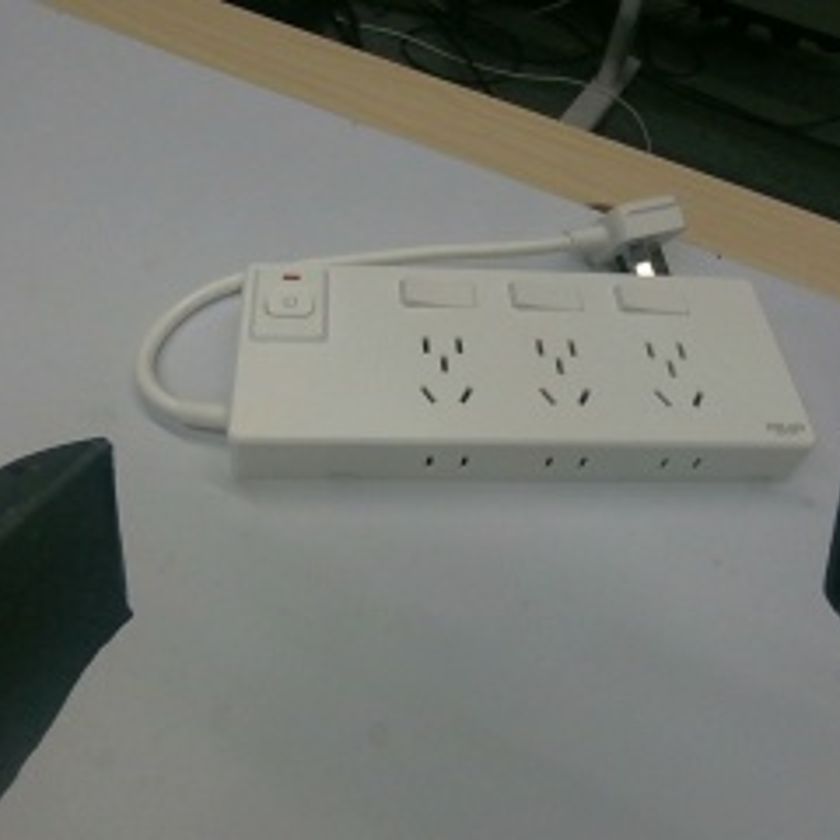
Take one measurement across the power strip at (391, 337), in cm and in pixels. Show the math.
Real size ≈ 25.1 cm
Edge pixels: (145, 337), (771, 337)
Size in the image = 771 - 145 = 626 px
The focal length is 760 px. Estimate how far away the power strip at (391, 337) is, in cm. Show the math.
Depth = focal length · real size / size in the image = 760 · 25.1 / 626 = 30.5 cm
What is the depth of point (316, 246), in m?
0.350
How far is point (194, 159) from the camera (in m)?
0.380
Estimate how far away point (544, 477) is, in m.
0.284
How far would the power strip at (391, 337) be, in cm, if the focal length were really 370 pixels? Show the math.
Depth = focal length · real size / size in the image = 370 · 25.1 / 626 = 14.8 cm
